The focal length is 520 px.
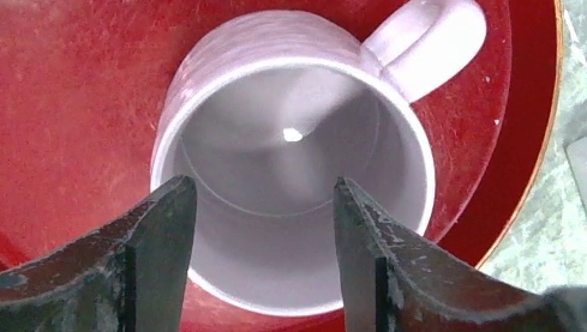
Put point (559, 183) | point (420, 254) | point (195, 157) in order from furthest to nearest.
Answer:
point (559, 183)
point (195, 157)
point (420, 254)

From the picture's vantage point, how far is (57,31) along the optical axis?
222mm

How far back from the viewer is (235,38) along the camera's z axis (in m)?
0.190

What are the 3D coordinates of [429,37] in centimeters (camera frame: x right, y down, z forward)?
(4.8, -4.5, 17.9)

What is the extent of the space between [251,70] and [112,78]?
0.110m

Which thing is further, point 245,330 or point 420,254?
point 245,330

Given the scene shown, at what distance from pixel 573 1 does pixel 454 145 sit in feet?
0.286

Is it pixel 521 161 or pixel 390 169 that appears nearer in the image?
pixel 390 169

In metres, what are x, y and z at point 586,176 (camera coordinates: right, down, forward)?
(0.144, 0.005, 0.257)

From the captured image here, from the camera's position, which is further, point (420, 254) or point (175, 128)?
point (175, 128)

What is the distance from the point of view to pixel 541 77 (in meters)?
0.230

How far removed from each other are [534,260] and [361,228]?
227 mm

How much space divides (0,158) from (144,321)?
0.605ft

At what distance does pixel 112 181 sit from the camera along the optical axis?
0.820ft

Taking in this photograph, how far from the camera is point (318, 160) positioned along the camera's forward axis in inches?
9.22

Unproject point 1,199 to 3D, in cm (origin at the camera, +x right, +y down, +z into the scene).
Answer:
(-14.1, 1.6, 24.9)

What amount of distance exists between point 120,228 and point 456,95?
0.190 m

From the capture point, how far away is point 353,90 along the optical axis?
8.77 inches

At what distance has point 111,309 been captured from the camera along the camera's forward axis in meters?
0.079

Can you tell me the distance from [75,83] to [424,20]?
0.507 feet

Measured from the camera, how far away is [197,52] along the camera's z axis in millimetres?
212

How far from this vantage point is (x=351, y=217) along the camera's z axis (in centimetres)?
11.5

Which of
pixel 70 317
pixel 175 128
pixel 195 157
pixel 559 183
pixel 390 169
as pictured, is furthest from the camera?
pixel 559 183
